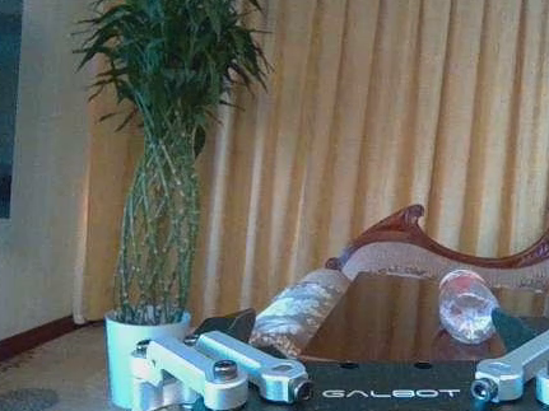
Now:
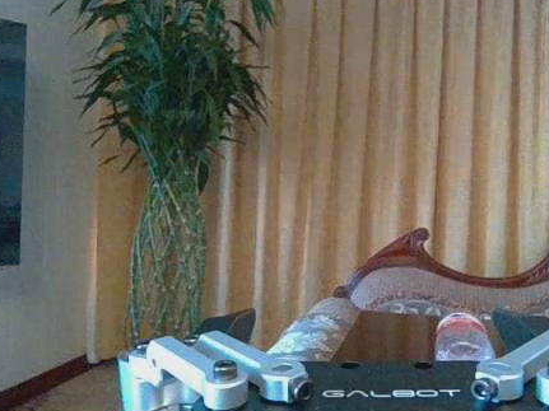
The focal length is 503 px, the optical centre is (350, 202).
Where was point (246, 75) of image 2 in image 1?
[249, 40]
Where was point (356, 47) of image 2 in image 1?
[360, 20]
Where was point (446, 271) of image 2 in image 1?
[439, 249]
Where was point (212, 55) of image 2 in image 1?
[215, 16]
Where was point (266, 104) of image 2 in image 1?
[268, 71]
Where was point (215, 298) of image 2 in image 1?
[206, 264]
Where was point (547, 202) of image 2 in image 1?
[542, 187]
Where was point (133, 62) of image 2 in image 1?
[133, 18]
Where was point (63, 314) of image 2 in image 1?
[50, 273]
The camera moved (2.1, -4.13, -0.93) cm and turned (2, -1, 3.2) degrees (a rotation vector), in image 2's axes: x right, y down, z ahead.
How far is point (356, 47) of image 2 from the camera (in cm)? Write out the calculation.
Same point in image 1: (360, 20)
Lens distortion: small
Without the rotation = (360, 20) rotated by (-2, 1, -3.2) degrees = (359, 39)
Shift in y = 39 − 47 = -8 px, too small to triangulate
Depth ≈ 261.5 cm
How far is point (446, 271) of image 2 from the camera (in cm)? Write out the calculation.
Same point in image 1: (439, 249)
Lens distortion: small
Without the rotation = (439, 249) rotated by (-2, 1, -3.2) degrees = (451, 262)
Shift in y = 262 − 271 = -9 px, too small to triangulate
Depth ≈ 202.8 cm
